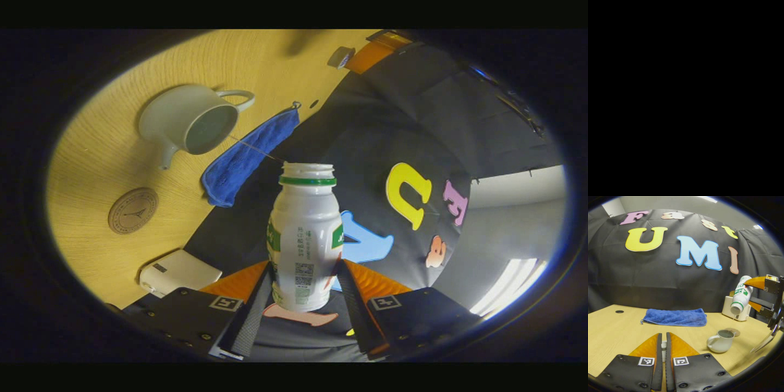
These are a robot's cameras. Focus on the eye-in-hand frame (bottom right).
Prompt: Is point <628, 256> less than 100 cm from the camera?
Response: yep

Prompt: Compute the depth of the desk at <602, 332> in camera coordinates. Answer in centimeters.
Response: 17.0 cm

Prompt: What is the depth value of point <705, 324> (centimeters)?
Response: 44.0 cm

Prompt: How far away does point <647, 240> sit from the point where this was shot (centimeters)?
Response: 49.5 cm

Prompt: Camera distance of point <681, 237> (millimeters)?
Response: 593 mm

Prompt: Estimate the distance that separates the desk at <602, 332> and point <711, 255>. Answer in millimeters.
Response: 891 mm

